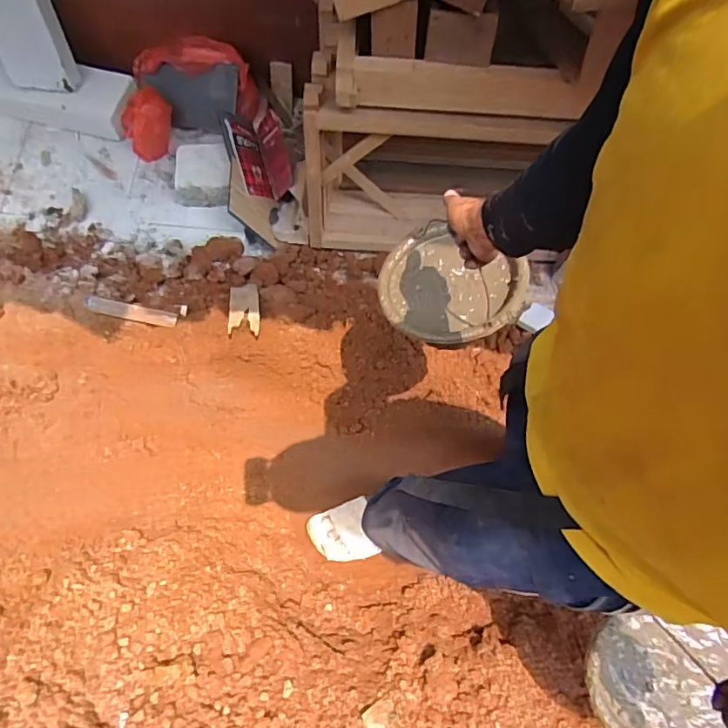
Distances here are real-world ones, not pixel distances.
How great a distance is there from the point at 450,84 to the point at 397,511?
3.656ft

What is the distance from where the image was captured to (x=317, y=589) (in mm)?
1127

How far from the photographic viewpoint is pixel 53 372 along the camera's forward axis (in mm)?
1334

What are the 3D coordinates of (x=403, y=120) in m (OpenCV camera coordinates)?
(0.108, -0.665, 1.445)

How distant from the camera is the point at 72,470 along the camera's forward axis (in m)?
1.19

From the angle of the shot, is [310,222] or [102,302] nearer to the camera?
[102,302]

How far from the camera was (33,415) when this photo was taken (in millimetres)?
1256

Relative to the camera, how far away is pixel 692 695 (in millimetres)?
791

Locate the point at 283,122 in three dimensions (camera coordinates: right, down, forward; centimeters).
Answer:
(-31.1, -93.4, 204.4)

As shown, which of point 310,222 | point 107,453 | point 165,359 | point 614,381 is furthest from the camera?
point 310,222

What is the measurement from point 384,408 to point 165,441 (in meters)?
0.56

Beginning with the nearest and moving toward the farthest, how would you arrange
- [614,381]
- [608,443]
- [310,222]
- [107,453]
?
[614,381]
[608,443]
[107,453]
[310,222]

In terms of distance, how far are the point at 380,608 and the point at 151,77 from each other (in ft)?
5.79

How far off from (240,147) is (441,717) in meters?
1.68

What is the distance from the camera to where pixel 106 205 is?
180.2cm

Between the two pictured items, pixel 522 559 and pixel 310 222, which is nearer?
pixel 522 559

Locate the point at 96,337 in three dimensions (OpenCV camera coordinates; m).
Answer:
(-0.724, -0.072, 1.432)

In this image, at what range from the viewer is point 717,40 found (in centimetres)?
20.6

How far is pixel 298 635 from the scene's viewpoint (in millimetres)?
1013

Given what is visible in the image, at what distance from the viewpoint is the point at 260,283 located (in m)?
1.67

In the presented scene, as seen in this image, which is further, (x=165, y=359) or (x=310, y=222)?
(x=310, y=222)

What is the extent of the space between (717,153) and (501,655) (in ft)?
3.38

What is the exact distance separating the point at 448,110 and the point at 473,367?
72.6cm
